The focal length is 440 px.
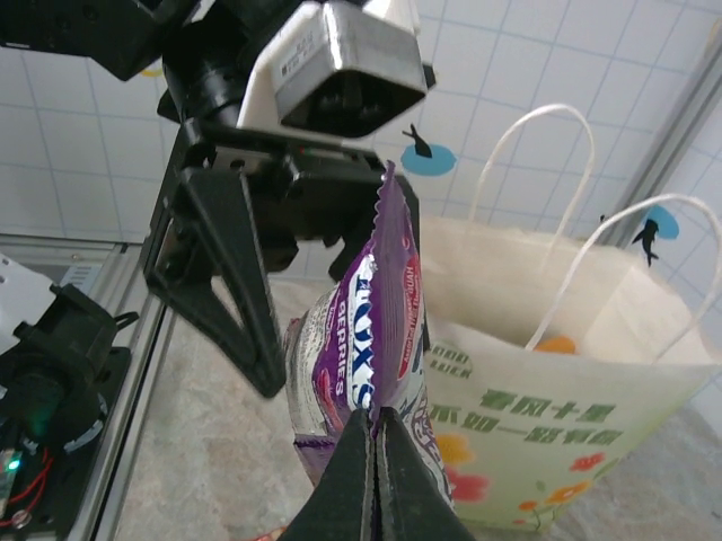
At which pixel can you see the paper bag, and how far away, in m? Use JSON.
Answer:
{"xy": [542, 417], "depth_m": 0.281}

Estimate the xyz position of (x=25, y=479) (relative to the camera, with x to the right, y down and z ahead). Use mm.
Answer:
(-291, 179, 374)

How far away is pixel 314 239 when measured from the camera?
239mm

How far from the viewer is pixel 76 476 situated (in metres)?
0.39

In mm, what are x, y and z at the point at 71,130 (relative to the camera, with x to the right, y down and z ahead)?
(-372, -179, 553)

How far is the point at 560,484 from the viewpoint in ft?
1.13

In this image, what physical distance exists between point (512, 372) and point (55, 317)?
0.34m

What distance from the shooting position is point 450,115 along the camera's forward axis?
2.019ft

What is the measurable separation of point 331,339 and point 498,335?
1.052 ft

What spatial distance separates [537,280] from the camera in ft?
1.24

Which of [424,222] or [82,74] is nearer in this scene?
[424,222]

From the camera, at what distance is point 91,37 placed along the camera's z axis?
19.9 centimetres

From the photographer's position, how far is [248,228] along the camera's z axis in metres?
0.16

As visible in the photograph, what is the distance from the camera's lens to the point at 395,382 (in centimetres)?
10.5

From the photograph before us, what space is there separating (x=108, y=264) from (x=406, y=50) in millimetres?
610

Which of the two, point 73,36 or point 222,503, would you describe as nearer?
point 73,36

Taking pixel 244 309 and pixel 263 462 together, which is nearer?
pixel 244 309

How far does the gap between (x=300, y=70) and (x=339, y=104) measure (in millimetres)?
16
